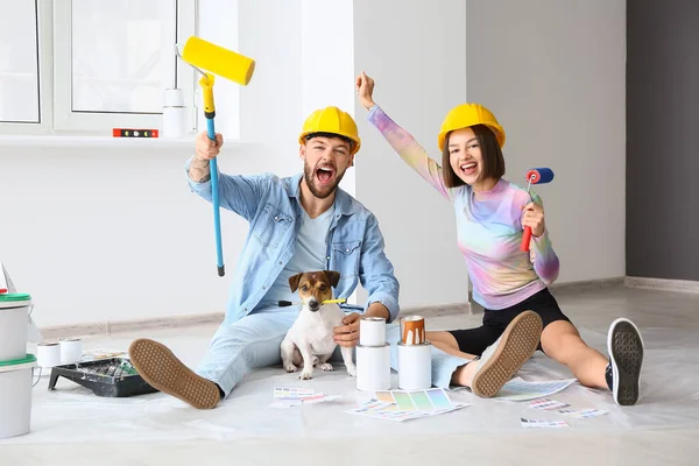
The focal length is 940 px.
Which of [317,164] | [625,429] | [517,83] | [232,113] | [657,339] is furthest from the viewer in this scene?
[517,83]

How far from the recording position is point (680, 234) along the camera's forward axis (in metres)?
6.08

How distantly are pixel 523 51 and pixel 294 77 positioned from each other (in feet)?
5.46

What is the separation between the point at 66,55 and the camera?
4707 mm

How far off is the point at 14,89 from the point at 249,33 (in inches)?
47.2

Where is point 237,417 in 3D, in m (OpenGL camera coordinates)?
(-0.30, -0.50, -2.55)

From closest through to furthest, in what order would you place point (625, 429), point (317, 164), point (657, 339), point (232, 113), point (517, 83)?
point (625, 429), point (317, 164), point (657, 339), point (232, 113), point (517, 83)

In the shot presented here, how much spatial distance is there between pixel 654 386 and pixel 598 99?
11.9ft

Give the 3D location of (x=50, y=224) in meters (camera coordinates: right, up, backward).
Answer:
(-1.40, 0.04, -4.42)

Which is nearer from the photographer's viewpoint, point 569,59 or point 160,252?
point 160,252

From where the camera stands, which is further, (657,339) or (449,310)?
(449,310)

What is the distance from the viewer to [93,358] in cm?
325

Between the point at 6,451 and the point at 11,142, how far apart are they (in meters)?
2.31

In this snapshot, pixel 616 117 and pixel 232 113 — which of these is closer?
pixel 232 113

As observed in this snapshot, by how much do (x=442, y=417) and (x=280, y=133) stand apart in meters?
2.67

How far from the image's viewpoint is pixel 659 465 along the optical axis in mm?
2139

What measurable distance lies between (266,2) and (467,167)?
2.12 m

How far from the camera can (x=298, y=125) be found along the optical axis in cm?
499

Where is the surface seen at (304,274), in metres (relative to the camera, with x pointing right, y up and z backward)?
(-0.14, -0.13, -2.97)

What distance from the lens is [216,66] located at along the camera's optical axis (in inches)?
110

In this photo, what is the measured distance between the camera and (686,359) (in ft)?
11.5

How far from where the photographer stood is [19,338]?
235 cm

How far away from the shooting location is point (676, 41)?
604 cm
